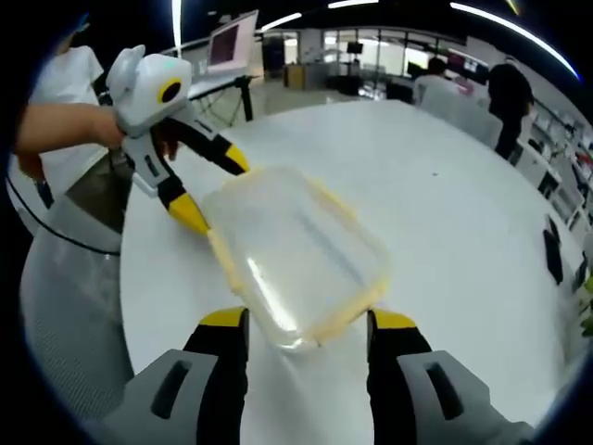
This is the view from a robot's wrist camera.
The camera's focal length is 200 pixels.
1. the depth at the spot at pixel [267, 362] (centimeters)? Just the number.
14
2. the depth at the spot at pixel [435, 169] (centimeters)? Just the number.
34
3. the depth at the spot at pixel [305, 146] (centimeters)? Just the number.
39
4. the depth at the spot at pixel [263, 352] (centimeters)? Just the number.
15
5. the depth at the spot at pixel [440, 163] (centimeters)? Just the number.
36
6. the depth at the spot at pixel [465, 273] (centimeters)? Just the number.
19
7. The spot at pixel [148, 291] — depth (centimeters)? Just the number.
18
